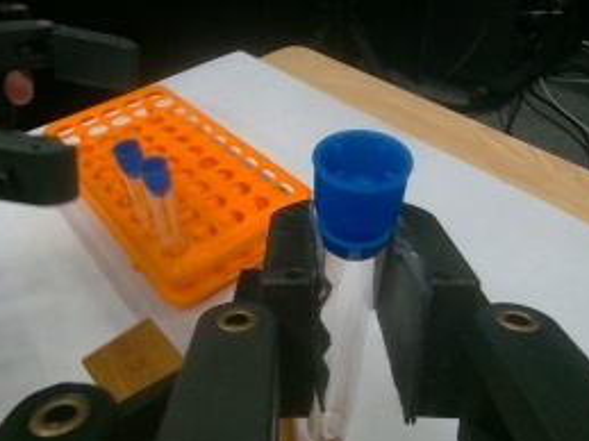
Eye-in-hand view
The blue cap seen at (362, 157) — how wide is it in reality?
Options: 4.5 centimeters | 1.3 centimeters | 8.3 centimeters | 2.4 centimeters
1.3 centimeters
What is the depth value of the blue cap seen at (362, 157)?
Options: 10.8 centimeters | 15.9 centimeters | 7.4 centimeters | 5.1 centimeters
7.4 centimeters
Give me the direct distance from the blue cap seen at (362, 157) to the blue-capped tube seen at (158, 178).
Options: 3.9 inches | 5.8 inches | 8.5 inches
8.5 inches
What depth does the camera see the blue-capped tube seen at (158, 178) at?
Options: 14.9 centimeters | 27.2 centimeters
27.2 centimeters
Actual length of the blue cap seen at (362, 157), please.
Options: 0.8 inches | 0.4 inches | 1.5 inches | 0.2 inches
0.8 inches
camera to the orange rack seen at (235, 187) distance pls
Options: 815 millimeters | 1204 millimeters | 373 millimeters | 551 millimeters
373 millimeters
